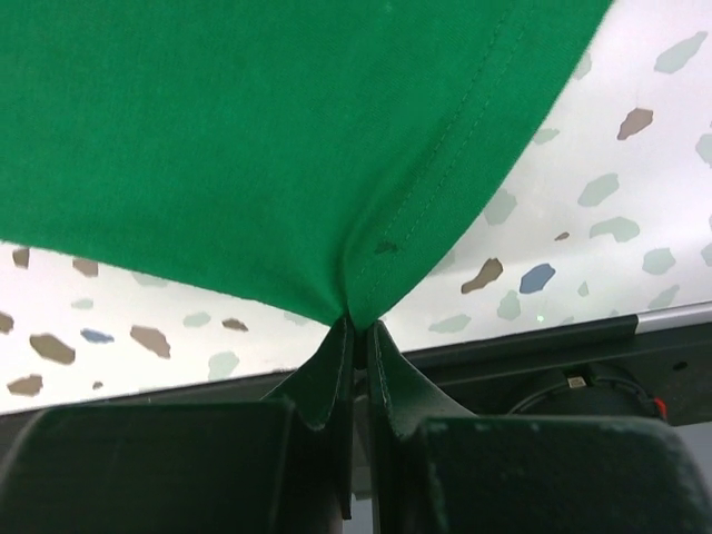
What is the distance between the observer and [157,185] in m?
0.136

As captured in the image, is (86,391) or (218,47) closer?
(218,47)

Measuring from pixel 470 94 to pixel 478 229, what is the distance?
4.7 cm

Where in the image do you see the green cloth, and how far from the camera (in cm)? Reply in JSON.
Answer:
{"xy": [246, 146], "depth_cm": 13.1}

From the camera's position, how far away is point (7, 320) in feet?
0.545

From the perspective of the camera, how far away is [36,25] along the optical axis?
0.349 ft

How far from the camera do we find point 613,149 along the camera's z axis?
0.139 meters

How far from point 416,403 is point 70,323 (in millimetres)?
155

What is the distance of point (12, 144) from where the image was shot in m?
0.123

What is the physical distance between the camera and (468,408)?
33 millimetres

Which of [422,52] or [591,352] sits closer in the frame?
[422,52]

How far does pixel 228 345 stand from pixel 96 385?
67 millimetres

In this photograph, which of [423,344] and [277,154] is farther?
[423,344]

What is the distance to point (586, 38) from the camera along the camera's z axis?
0.116 m

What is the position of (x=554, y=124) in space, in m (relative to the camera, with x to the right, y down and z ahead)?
(0.058, -0.046, 0.132)

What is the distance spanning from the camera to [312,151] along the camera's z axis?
0.134 m

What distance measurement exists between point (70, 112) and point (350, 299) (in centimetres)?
10.2

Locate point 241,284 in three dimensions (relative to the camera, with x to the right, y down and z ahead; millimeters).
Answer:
(-46, 4, 162)
